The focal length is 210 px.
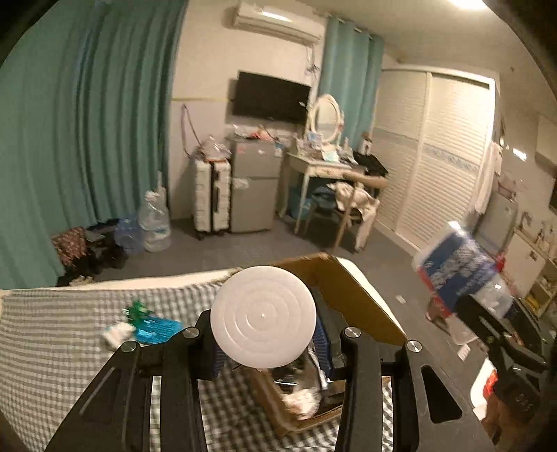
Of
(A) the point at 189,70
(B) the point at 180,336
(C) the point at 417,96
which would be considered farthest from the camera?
(C) the point at 417,96

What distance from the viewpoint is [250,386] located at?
0.326m

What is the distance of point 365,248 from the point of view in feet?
6.419

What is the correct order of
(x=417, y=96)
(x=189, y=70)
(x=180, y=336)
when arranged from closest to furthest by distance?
(x=180, y=336)
(x=189, y=70)
(x=417, y=96)

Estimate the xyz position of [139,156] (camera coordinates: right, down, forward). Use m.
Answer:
(-1.172, -0.735, 1.562)

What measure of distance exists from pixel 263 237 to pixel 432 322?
1620 millimetres

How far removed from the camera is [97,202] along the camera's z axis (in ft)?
5.138

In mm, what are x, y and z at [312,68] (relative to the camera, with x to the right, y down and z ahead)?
(430, -1726, 1648)

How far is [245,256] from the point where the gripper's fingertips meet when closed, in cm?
152.9

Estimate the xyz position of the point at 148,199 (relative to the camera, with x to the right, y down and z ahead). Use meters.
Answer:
(-0.862, -0.278, 1.339)

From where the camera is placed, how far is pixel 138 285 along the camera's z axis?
0.474 metres

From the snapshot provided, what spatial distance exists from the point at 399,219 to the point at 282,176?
1387mm

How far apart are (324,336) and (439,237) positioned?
11.6 cm

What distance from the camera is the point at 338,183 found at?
186.0cm

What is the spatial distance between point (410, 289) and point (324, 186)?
3.761 feet

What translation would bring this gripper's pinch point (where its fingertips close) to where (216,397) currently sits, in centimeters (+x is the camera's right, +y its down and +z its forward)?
(-9.6, 25.0, 16.7)

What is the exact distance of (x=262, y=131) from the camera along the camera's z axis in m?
1.787

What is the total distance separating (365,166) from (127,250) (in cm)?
231.3

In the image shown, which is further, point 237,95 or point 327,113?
point 327,113

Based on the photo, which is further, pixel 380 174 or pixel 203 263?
pixel 380 174

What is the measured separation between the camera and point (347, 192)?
1575mm

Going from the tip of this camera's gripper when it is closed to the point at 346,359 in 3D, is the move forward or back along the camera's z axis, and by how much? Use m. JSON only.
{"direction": "back", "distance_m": 0.063}

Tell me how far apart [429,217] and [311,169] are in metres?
1.327

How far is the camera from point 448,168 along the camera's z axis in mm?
1437

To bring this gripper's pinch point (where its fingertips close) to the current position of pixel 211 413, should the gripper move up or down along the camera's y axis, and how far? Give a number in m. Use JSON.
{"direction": "down", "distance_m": 0.269}

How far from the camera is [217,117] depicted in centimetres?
164.1

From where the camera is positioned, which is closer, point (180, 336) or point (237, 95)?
point (180, 336)
